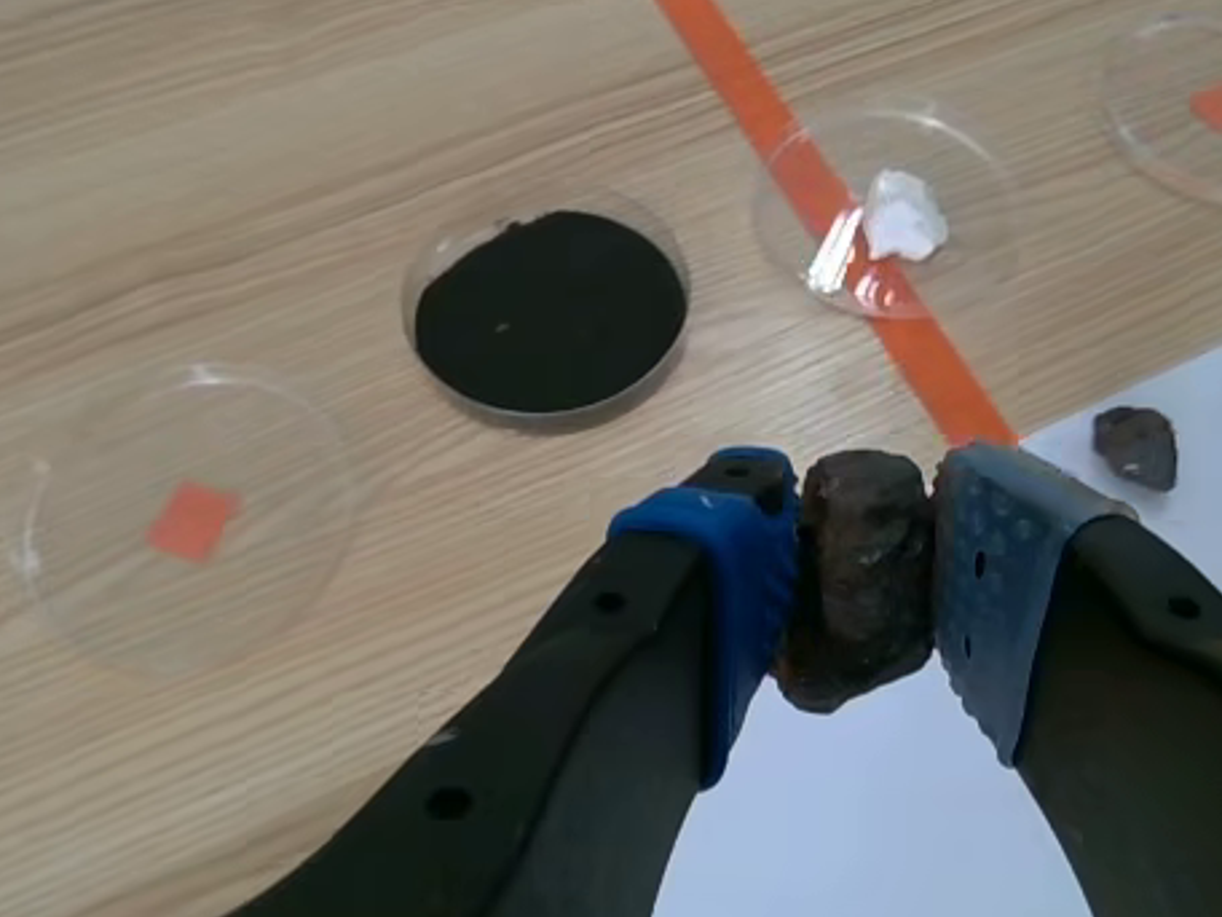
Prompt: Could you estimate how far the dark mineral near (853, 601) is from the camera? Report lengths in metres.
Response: Measured from the camera, the dark mineral near (853, 601) is 0.132 metres away.

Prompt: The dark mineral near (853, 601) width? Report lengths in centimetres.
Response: The estimated width of the dark mineral near (853, 601) is 1.7 centimetres.

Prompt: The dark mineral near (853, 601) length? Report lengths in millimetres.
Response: The longest measurement of the dark mineral near (853, 601) is around 32 millimetres.

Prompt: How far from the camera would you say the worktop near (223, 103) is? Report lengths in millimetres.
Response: In this image, the depth of the worktop near (223, 103) is roughly 358 millimetres.

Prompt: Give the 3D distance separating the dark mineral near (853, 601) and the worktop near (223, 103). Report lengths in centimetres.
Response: The estimated distance from the worktop near (223, 103) to the dark mineral near (853, 601) is 33.6 centimetres.

